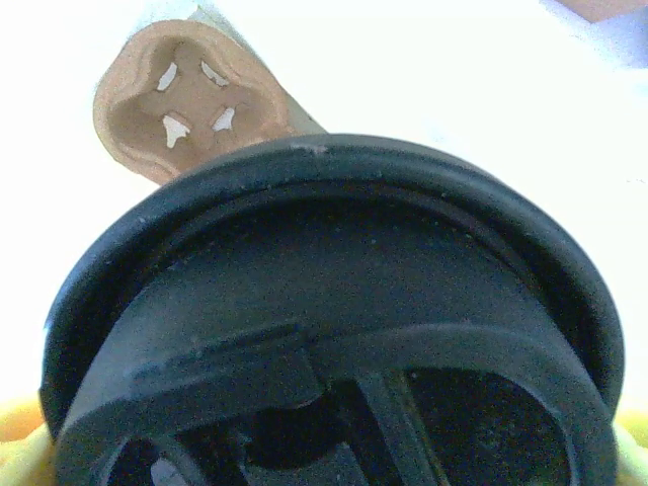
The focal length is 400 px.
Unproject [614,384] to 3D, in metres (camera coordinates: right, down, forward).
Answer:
(0.056, 0.027, 0.075)

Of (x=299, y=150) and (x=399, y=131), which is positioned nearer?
(x=299, y=150)

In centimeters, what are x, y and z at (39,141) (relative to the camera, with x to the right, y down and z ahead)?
(-21.7, -7.8, 30.2)

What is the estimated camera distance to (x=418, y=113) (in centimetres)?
31.2

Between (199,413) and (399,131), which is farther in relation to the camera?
(399,131)

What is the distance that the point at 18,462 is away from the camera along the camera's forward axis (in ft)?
0.197

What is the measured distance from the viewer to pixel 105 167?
311 mm

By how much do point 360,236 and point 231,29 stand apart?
0.924ft

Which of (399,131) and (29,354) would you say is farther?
(29,354)

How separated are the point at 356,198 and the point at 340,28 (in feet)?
0.881

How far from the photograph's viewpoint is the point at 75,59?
287mm

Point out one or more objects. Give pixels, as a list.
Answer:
- brown cup carrier (187,96)

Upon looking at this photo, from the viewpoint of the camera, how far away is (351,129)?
1.022 ft

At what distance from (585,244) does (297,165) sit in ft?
1.239

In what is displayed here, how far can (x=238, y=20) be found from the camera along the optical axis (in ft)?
0.937

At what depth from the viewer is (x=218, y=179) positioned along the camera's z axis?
0.211 feet

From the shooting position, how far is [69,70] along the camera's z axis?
28.9 cm

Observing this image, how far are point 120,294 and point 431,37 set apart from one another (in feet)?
0.988
